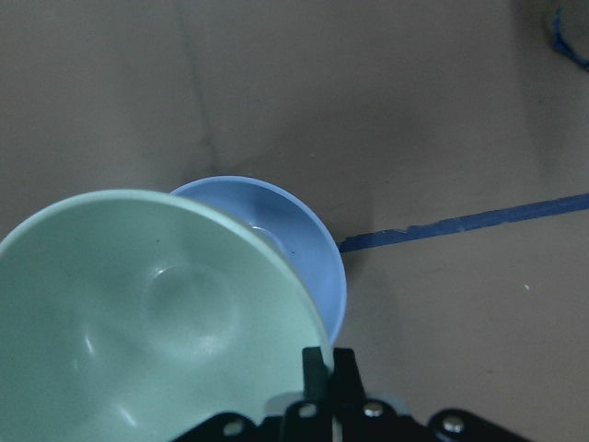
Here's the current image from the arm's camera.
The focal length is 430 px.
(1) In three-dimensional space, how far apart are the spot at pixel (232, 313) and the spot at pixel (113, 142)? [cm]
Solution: around 15.9cm
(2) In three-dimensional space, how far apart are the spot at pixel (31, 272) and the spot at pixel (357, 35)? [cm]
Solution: around 20.3cm
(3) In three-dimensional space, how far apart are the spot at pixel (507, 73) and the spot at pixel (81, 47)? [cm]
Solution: around 25.7cm
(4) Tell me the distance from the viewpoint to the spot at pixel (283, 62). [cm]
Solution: around 25.3cm
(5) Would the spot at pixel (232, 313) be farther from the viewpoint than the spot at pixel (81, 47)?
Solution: no
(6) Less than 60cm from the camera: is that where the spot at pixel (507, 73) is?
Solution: yes
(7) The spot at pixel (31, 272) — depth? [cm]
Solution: around 15.4cm
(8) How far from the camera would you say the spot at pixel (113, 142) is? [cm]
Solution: around 27.4cm
